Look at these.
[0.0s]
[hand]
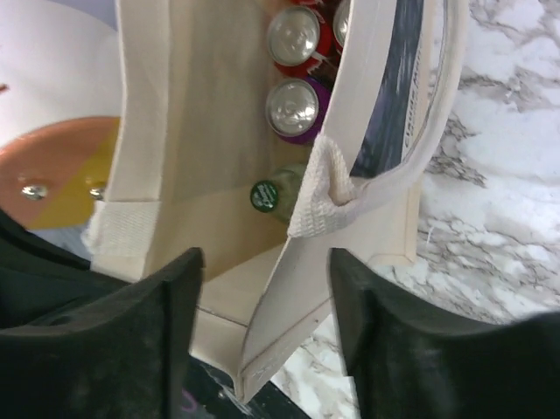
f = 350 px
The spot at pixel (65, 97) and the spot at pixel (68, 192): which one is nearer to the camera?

The spot at pixel (65, 97), I think.

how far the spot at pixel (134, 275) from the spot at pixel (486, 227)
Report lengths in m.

About 0.346 metres, straight-line.

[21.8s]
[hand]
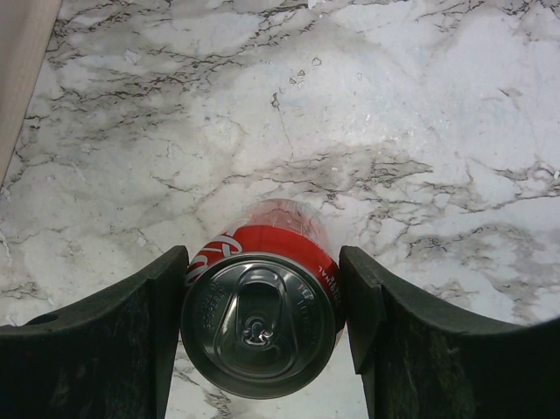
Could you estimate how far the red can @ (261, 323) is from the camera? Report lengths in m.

Maybe 0.115 metres.

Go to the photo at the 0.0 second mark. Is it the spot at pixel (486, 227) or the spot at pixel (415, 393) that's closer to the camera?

That would be the spot at pixel (415, 393).

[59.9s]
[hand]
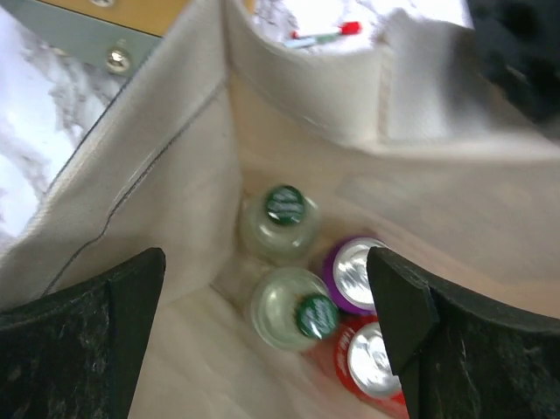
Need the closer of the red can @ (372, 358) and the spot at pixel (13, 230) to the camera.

I'd say the red can @ (372, 358).

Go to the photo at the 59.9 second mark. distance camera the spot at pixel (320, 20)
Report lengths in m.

It's about 0.489 metres away.

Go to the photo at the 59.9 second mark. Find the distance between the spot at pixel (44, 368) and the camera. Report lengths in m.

Depth: 0.072 metres.

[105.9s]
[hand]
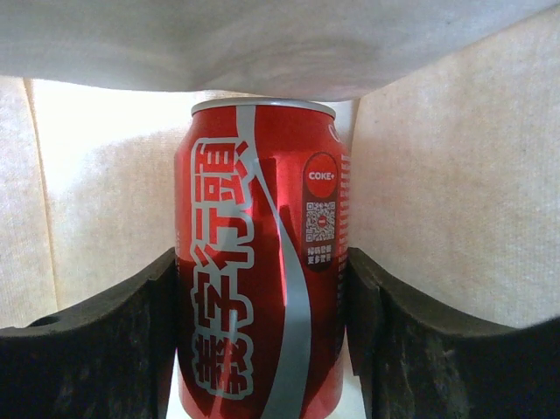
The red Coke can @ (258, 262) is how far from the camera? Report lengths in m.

Estimated at 0.102 metres.

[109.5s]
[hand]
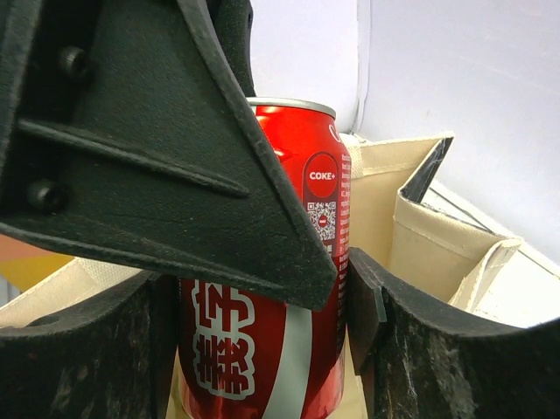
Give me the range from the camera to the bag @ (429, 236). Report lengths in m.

I'd estimate 0.241 metres.

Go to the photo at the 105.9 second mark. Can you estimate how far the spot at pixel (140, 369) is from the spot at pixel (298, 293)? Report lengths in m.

Somewhere around 0.048 metres.

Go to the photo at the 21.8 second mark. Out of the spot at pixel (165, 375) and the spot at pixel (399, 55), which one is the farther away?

The farther one is the spot at pixel (399, 55).

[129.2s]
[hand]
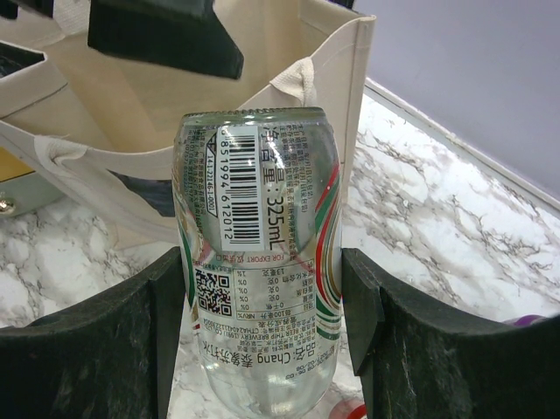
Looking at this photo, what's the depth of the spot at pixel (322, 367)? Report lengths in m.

It's roughly 0.131 metres from the lens.

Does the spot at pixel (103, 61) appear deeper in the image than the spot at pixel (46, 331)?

yes

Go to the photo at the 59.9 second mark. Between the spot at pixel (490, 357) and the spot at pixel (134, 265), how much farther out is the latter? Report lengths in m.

0.054 metres, approximately.

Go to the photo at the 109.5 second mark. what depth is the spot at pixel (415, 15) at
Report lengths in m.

About 0.562 metres from the camera.

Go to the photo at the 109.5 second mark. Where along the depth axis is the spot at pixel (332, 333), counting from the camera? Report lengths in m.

I'd say 0.114 metres.

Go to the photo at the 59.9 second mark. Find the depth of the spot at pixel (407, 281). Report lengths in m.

Looks like 0.105 metres.

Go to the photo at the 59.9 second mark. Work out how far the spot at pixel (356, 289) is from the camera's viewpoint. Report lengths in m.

About 0.260 metres.

